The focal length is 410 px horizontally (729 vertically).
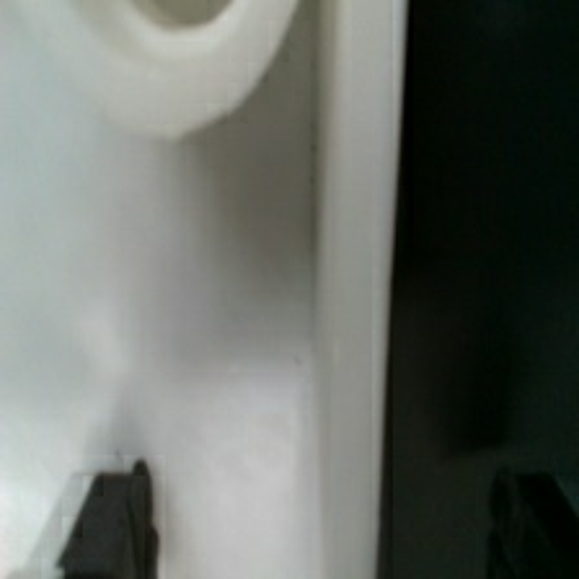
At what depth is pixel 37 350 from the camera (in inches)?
2.95

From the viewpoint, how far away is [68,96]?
0.066 metres

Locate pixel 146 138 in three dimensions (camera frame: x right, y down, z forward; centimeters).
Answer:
(-2.5, -1.4, 6.9)

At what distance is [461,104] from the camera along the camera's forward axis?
7.6 centimetres

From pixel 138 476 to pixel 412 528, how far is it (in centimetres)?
6.1

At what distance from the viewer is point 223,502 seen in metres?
0.086

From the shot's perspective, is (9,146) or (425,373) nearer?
(9,146)

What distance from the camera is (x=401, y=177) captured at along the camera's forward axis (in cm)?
7.8

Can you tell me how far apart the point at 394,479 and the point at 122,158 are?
0.067m

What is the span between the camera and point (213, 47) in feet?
0.204

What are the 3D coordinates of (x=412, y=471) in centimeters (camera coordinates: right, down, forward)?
(2.7, 2.4, 9.2)

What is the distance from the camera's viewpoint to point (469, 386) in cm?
8.8

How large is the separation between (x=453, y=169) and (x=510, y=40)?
0.016 meters

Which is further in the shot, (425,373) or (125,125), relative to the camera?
(425,373)

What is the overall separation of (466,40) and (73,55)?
0.065 meters

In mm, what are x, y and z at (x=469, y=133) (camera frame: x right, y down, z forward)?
(33, -16, 77)

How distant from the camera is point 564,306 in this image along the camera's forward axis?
8.6 centimetres

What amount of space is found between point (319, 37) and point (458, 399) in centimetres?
5.3

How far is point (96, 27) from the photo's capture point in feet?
0.198

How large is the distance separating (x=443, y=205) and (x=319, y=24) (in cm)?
3.1

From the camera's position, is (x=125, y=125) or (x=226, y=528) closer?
(x=125, y=125)
